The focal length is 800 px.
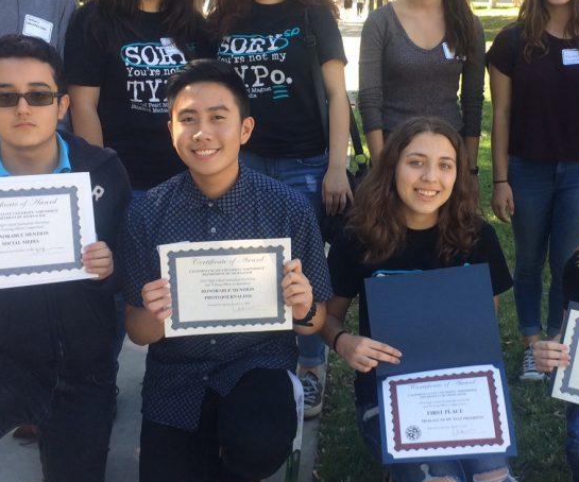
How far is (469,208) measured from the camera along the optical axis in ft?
9.77

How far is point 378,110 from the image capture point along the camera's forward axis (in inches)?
147

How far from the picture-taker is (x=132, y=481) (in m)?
3.31

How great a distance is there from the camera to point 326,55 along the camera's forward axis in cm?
360

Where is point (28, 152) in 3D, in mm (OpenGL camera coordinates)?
(-934, 320, -2955)

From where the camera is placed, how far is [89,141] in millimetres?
3520

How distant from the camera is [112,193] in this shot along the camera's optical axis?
121 inches

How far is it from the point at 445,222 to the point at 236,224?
782 millimetres

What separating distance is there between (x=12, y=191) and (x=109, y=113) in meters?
0.94

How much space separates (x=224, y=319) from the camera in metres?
2.77

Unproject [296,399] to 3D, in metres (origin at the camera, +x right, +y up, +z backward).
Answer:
(0.03, -0.58, -2.95)

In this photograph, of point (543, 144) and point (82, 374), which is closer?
point (82, 374)

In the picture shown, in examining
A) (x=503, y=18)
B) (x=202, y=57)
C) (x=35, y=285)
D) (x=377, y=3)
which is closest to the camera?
(x=35, y=285)

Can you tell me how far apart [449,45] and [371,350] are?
1.63 metres

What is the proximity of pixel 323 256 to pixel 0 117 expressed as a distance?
4.04 ft

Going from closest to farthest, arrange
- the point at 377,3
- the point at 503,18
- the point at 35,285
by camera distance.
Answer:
the point at 35,285, the point at 377,3, the point at 503,18

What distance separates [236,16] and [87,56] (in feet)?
2.18

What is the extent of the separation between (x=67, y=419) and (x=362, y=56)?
205 centimetres

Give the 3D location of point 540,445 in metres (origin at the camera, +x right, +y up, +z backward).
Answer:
(1.10, -0.90, -3.45)

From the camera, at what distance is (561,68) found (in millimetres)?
3586

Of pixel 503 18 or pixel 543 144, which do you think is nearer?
pixel 543 144

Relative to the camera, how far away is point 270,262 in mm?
2754

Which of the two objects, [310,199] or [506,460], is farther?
[310,199]
